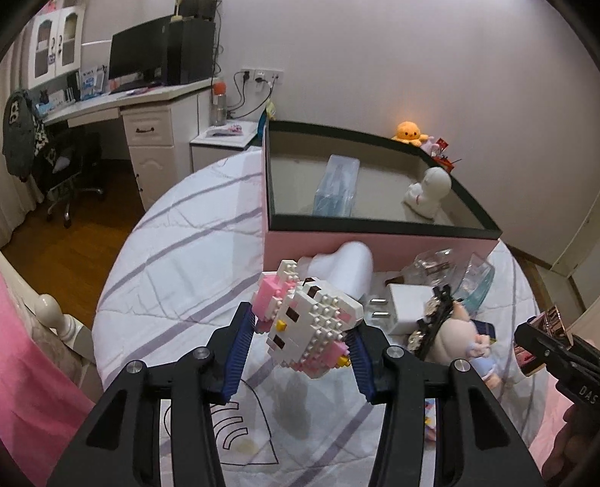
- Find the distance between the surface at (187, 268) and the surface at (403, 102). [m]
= 1.410
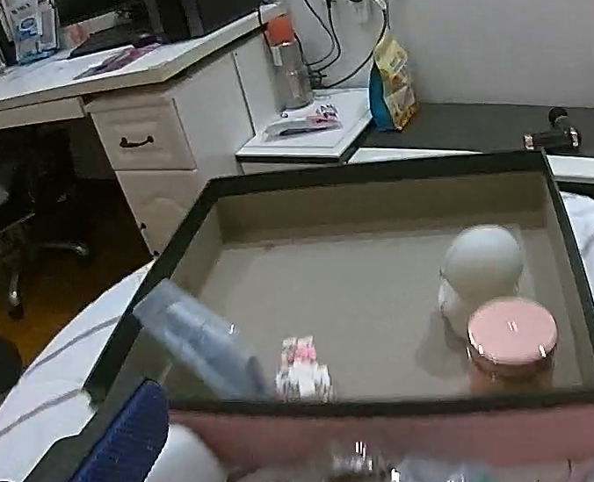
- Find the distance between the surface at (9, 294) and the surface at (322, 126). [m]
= 1.317
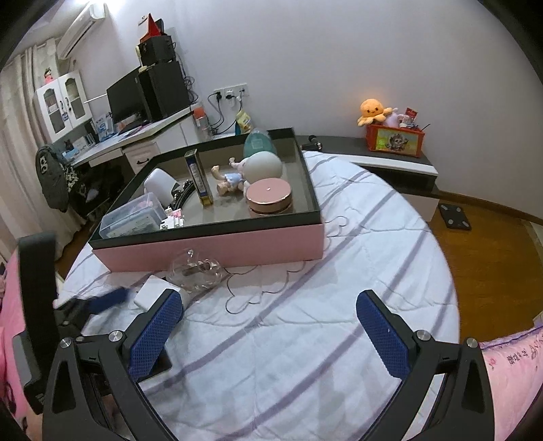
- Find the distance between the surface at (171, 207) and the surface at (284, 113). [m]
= 1.166
